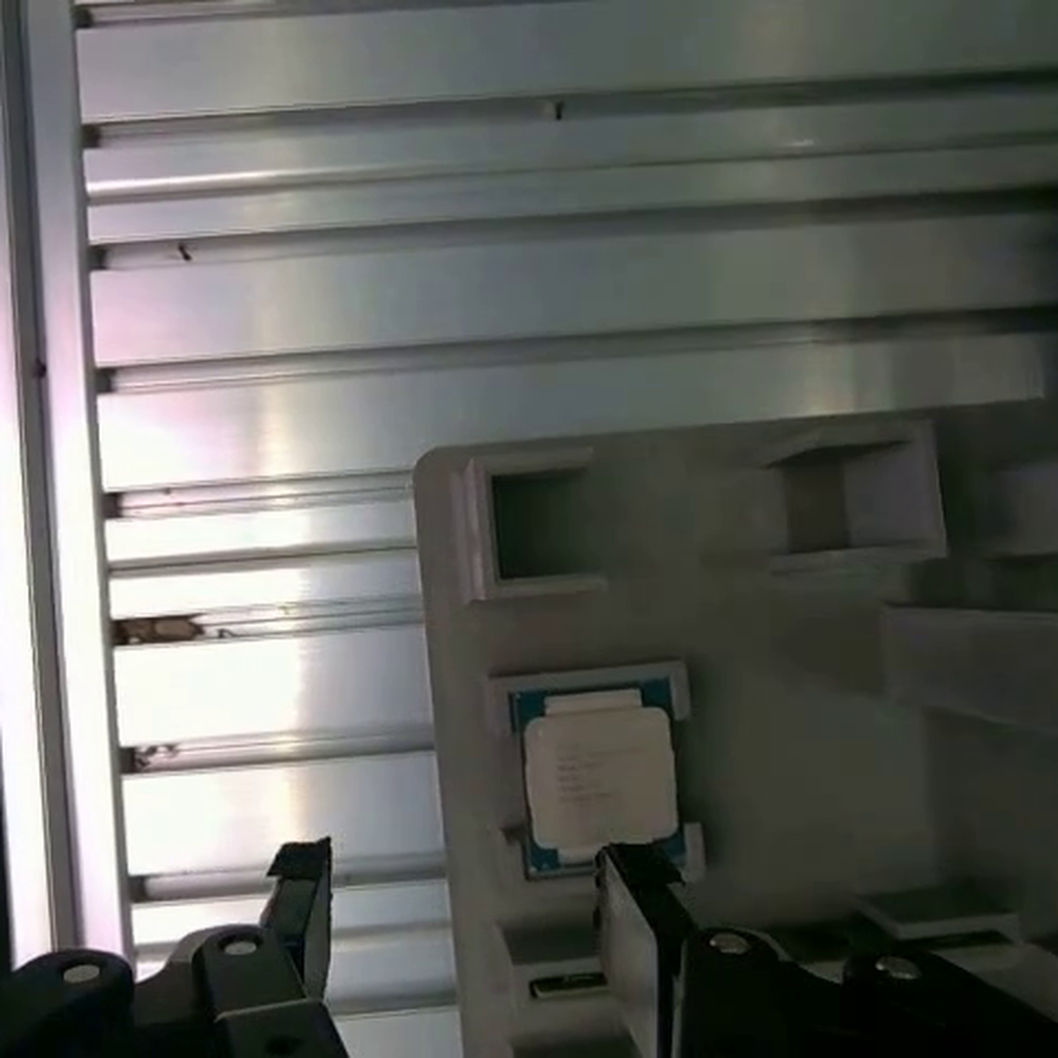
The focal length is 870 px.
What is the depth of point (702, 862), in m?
0.255
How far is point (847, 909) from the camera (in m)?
0.266
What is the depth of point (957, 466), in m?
0.273
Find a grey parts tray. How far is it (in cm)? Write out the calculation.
Pixel: (728, 560)
Opposite edges: (751, 426), (791, 922)
Span in the image = √((791 - 751)² + (922 - 426)²) = 498 px
Physical span ≈ 15.4 cm
Distance = focal length · physical span / span in the image = 870 · 15.4 / 498 = 26.9 cm
